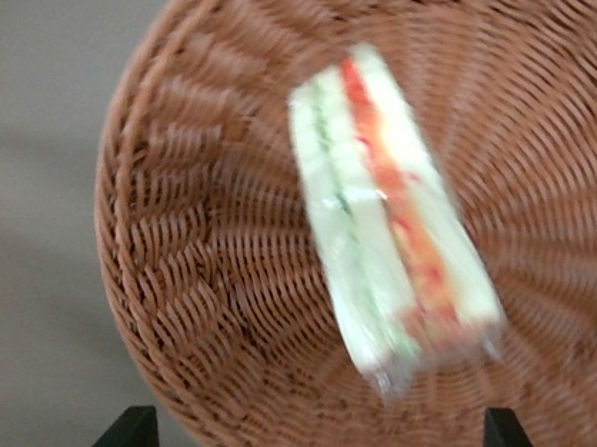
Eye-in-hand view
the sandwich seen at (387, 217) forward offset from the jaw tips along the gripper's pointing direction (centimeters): 3.9
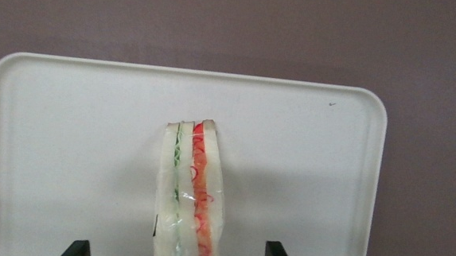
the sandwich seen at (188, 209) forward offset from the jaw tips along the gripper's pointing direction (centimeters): 7.1
